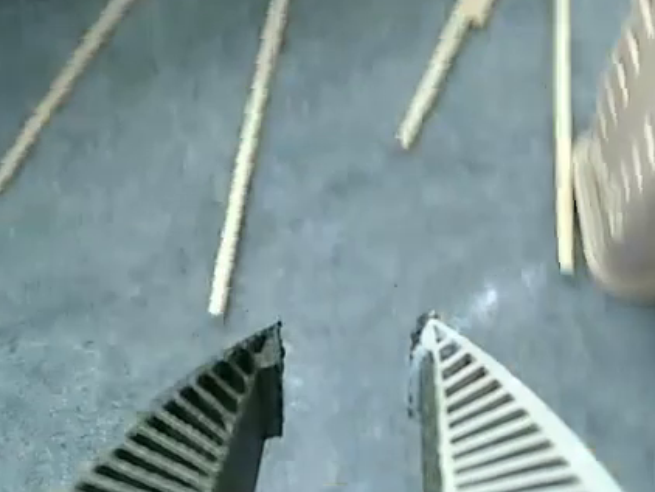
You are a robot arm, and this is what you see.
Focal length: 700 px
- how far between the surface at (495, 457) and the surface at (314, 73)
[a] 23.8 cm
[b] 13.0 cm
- a
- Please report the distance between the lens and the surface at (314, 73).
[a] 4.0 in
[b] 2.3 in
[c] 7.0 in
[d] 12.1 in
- d
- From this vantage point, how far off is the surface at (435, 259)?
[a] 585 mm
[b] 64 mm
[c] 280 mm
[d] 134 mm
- c
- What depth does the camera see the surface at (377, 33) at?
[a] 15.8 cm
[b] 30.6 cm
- b
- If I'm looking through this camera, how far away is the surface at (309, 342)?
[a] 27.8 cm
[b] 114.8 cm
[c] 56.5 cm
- a
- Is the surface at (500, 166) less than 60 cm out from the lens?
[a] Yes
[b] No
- a
